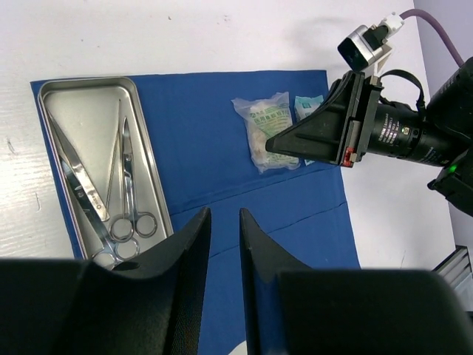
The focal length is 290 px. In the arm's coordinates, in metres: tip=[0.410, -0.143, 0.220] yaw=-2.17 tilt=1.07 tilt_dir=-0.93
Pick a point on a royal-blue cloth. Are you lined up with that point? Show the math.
Royal-blue cloth: at (197, 132)
Spot straight below the gripper: (136, 209)
Gap right in the image: about 0.069 m
Gap up in the image: about 0.097 m
Image right, in the arm's axes = (cos(yaw), sin(yaw)) = (cos(-2.17), sin(-2.17)) = (-0.564, -0.826)
Image up, in the arm's axes = (-sin(yaw), cos(yaw)) = (0.826, -0.564)
Move = gap right * image right + gap up * image up = 0.069 * (-0.564, -0.826) + 0.097 * (0.826, -0.564) = (0.041, -0.112) m
Goal = tip + move = (0.410, -0.143) + (0.041, -0.112) = (0.451, -0.255) m
Distance to move = sqrt(0.041^2 + (-0.112)^2) = 0.119 m
Lined up (within 0.02 m)? 0.119 >= 0.02, so no
